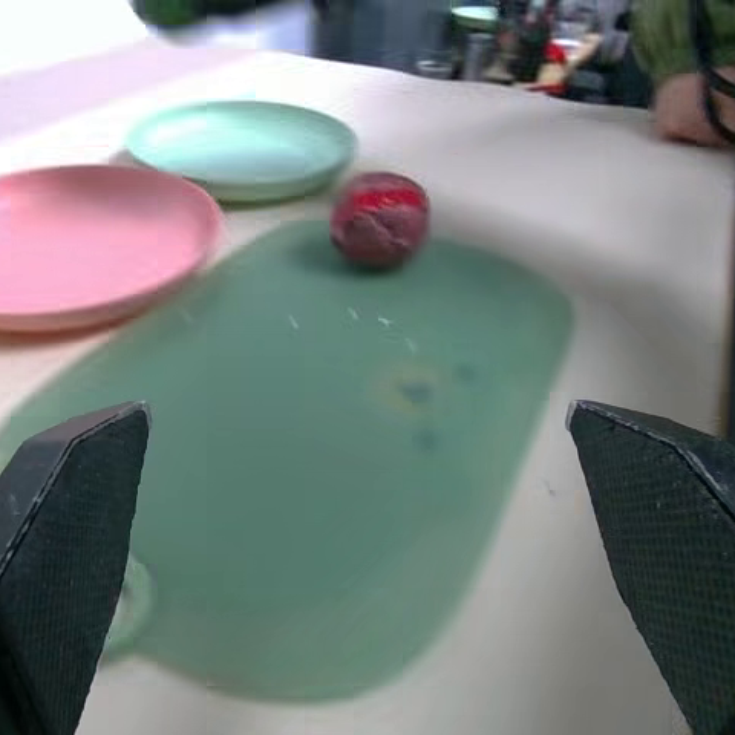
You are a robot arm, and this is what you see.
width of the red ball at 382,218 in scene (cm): 5.5
